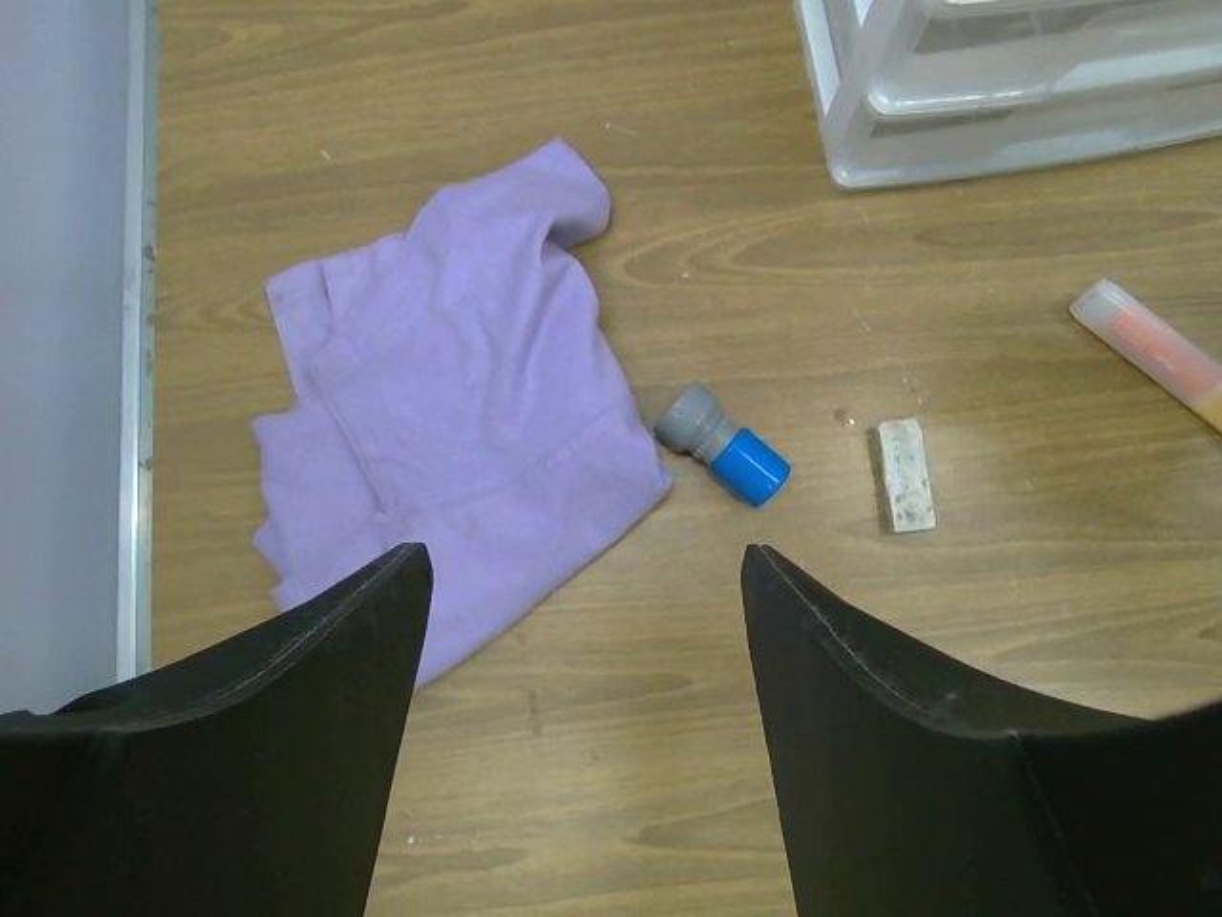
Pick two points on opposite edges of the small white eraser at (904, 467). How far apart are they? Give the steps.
Actual size ≈ 5.3 cm
Edge pixels: (897, 422), (914, 529)
Size in pixels = √((914 − 897)² + (529 − 422)²) = 108 px
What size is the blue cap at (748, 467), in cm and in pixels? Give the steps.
Actual size ≈ 3.0 cm
Edge pixels: (726, 448), (776, 490)
Size in pixels = √((776 − 726)² + (490 − 448)²) = 65 px
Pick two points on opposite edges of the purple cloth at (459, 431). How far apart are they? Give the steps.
Actual size ≈ 20.3 cm
Edge pixels: (364, 249), (545, 595)
Size in pixels = √((545 − 364)² + (595 − 249)²) = 390 px
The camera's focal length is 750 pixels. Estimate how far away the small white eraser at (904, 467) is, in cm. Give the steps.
Distance from the camera = focal length × actual size / size in pixels = 750 × 5.3 / 108 = 36.8 cm
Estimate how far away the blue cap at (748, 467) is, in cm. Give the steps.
Distance from the camera = focal length × actual size / size in pixels = 750 × 3.0 / 65 = 34.6 cm
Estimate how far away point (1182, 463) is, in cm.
36.9
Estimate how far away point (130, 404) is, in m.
0.415
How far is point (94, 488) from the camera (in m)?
0.413
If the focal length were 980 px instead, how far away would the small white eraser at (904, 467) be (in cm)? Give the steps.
Distance from the camera = focal length × actual size / size in pixels = 980 × 5.3 / 108 = 48.1 cm
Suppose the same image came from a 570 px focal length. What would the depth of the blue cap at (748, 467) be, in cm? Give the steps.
Distance from the camera = focal length × actual size / size in pixels = 570 × 3.0 / 65 = 26.3 cm
